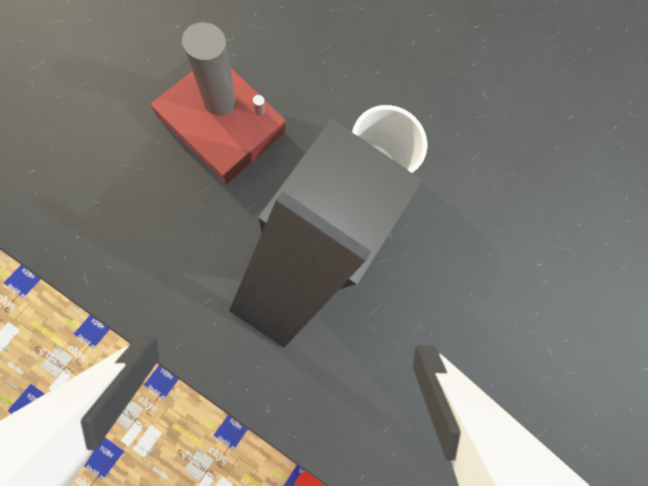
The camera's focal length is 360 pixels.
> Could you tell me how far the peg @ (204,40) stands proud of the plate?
62 mm
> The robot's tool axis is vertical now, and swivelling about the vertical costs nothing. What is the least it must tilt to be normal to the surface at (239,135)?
0°
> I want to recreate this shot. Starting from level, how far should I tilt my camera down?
77°
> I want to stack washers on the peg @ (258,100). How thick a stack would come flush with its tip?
15 mm
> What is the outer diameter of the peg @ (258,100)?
7 mm
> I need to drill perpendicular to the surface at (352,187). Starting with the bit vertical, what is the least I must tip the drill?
0°
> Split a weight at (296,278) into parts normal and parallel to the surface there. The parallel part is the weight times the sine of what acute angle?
63°
